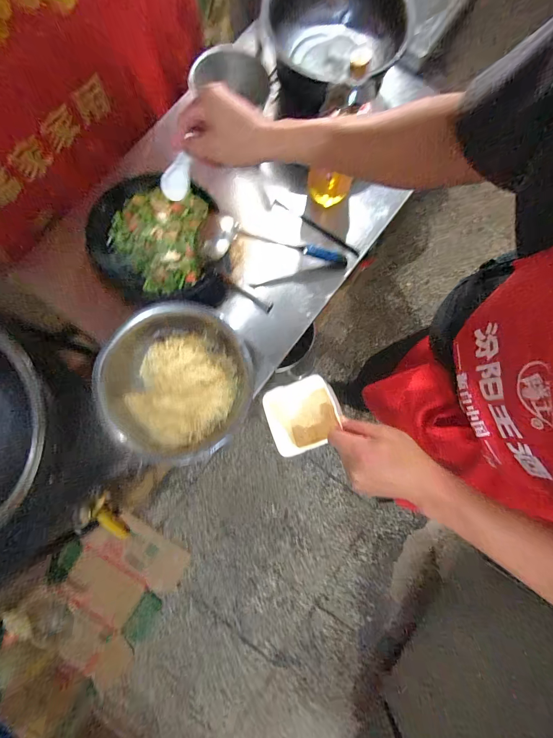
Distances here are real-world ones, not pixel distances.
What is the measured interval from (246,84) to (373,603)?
1.95 m

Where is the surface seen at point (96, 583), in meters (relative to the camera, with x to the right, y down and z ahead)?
(-0.777, 0.929, 1.340)

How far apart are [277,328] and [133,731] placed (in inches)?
68.20

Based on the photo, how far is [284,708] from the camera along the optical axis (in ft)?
4.29

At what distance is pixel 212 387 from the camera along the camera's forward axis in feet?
2.15

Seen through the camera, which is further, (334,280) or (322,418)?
(334,280)

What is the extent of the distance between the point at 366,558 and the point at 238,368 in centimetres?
121.0

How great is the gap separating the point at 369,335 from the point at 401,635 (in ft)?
4.32

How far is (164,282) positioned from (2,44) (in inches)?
22.69

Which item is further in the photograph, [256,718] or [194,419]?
[256,718]

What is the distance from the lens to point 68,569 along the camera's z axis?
1.30 meters

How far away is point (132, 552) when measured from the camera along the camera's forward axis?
140.2cm

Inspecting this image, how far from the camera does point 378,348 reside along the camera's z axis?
1.56 m

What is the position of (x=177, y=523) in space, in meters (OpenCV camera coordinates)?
(-0.464, 0.721, 1.450)

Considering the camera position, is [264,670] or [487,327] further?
[264,670]

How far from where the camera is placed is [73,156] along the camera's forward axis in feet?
2.74

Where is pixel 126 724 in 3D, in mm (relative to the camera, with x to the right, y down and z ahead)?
(-607, 1440, 1254)

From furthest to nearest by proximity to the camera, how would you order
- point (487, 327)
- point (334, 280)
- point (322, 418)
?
point (334, 280)
point (322, 418)
point (487, 327)

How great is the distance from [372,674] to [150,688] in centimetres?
94.2

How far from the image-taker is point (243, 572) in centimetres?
140.1

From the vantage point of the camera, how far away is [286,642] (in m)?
1.35

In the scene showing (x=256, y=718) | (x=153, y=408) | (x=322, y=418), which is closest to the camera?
(x=322, y=418)

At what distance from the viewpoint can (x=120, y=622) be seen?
133.1 cm
